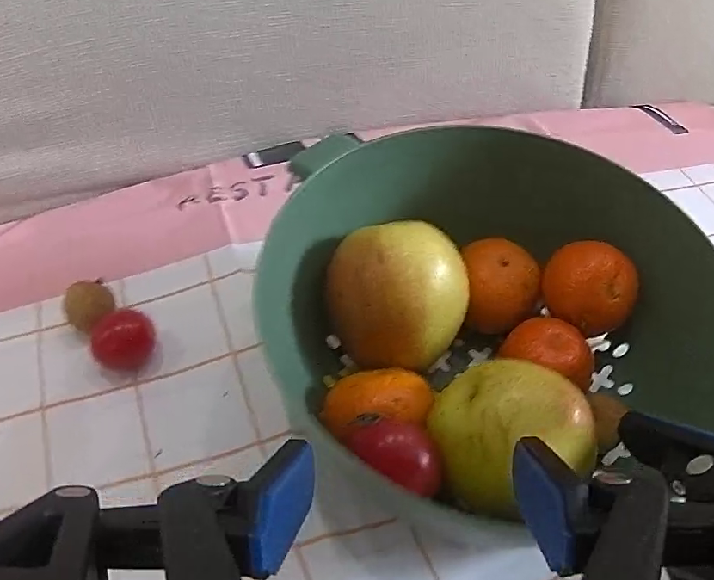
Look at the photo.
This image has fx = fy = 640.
[request] Checking: how far is the point at 344,81 from my camera right now?
A. 80.2 centimetres
B. 43.0 centimetres
[reply] B
[request] Checking: how far is the point at 613,429 from my camera right now?
A. 25.4 centimetres
B. 42.3 centimetres
[reply] A
[request] Checking: how far is the point at 650,63 from my camera right now?
A. 75.2 centimetres
B. 33.9 centimetres
C. 22.8 centimetres
D. 50.5 centimetres
[reply] D
[request] Checking: how far is the point at 151,10 from my camera right now?
A. 95.7 centimetres
B. 58.8 centimetres
C. 155.6 centimetres
D. 36.2 centimetres
[reply] D
[request] Checking: how far is the point at 190,194 from my camera right now?
A. 8.8 centimetres
B. 77.4 centimetres
C. 37.5 centimetres
D. 18.2 centimetres
[reply] C
[request] Checking: how far is the point at 435,534 from my camera right now?
A. 4.7 centimetres
B. 24.1 centimetres
C. 8.1 centimetres
D. 13.9 centimetres
[reply] B
